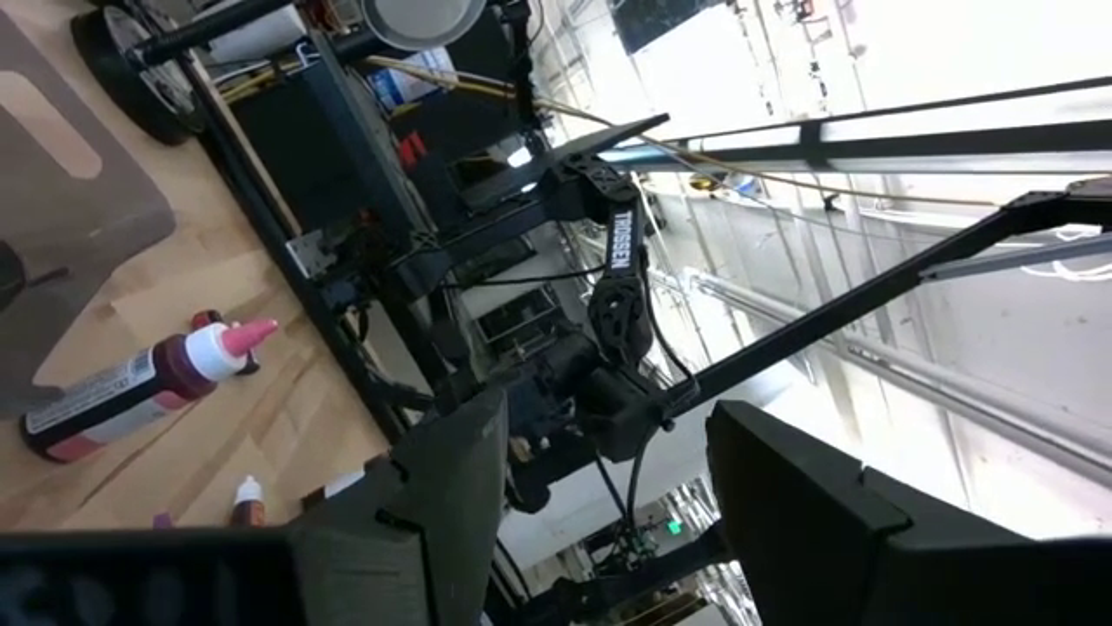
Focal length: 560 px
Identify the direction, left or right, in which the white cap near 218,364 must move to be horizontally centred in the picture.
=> right
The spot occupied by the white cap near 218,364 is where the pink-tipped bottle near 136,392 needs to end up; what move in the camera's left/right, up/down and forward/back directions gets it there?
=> 0.034 metres right; 0.013 metres up; 0.011 metres forward
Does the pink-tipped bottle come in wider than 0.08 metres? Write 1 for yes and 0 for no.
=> 0
